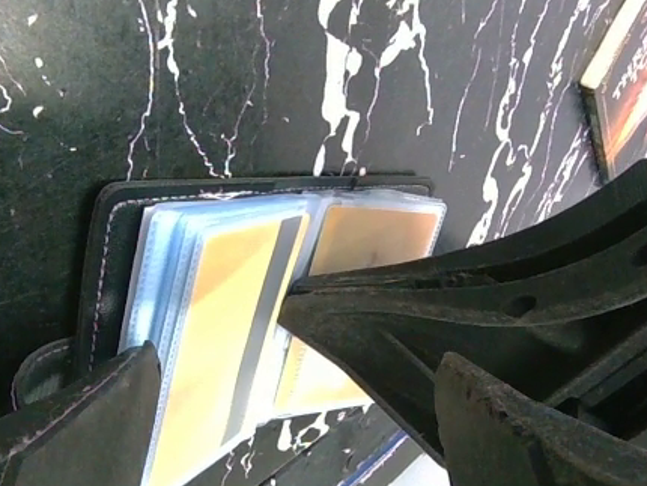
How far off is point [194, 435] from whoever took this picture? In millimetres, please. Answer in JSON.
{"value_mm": 180}
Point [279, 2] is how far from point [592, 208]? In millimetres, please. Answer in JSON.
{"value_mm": 105}
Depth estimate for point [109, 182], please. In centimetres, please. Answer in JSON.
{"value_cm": 13.5}
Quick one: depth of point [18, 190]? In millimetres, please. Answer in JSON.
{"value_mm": 119}
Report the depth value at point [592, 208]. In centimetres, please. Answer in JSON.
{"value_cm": 17.4}
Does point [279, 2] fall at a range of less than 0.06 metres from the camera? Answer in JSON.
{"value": false}
